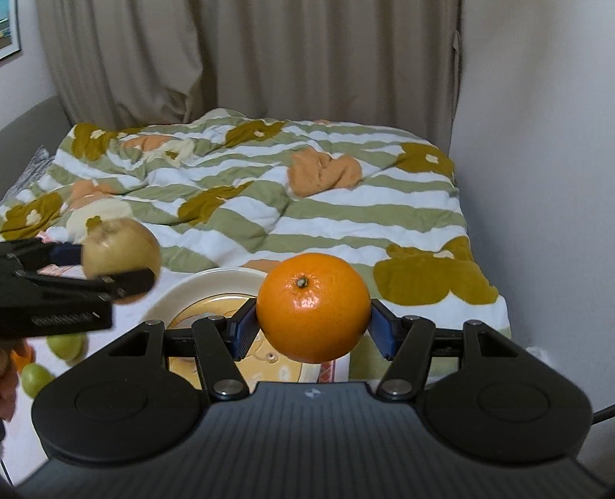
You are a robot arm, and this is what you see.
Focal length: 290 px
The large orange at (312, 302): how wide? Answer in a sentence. I'd put it at 50 millimeters.
